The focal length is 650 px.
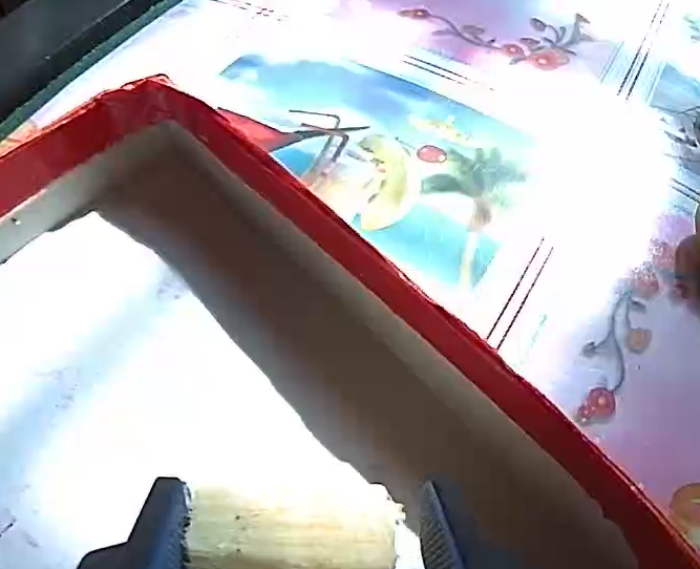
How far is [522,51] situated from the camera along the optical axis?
0.24m

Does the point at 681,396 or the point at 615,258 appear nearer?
the point at 681,396

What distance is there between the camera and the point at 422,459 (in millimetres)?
141

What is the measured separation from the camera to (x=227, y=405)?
148 millimetres

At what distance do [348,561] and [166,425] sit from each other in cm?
6.3

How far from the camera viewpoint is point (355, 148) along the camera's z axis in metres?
0.20

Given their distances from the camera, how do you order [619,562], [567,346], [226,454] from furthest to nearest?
[567,346]
[226,454]
[619,562]

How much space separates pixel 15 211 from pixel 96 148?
3.0 cm

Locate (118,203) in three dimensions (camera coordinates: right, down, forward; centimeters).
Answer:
(-6.9, -2.5, 18.4)

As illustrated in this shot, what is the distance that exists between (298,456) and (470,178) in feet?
0.33

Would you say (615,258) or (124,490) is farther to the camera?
(615,258)

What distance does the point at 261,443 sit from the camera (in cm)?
14.3

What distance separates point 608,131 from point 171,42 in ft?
0.55

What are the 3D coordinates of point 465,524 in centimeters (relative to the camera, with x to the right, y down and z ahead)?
(1.8, 3.7, 9.4)

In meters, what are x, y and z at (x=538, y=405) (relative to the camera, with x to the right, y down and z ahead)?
(0.037, 0.023, 0.122)

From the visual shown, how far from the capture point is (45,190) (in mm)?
173

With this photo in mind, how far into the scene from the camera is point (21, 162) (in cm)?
16.3

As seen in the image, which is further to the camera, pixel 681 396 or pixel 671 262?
pixel 671 262

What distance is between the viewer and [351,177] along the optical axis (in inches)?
7.65

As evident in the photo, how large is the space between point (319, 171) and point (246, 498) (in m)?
0.12

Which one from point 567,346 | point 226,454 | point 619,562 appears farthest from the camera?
point 567,346

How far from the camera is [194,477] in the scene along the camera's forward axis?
0.14 metres

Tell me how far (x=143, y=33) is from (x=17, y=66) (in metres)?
0.05
